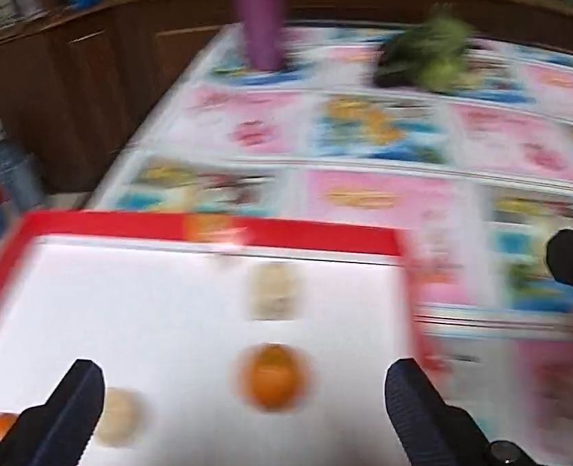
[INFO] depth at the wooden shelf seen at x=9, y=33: 109cm
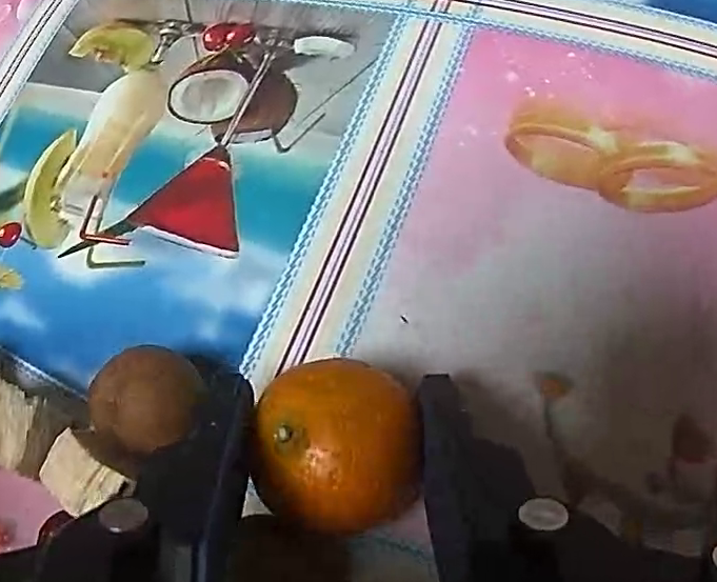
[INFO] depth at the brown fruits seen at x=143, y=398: 12cm
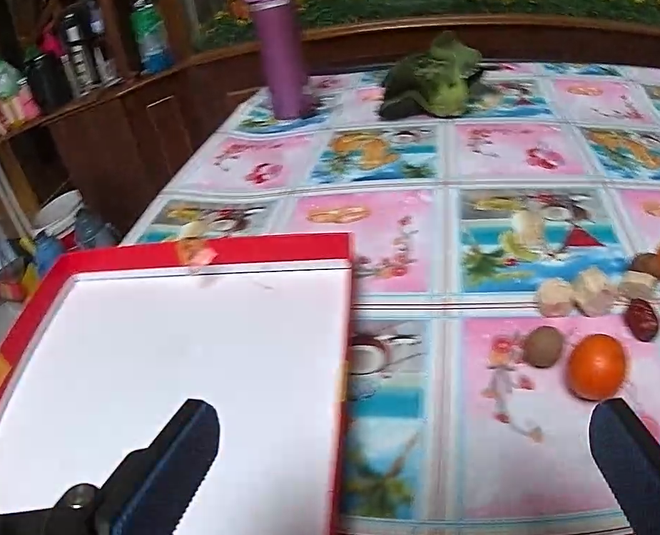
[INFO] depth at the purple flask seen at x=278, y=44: 51cm
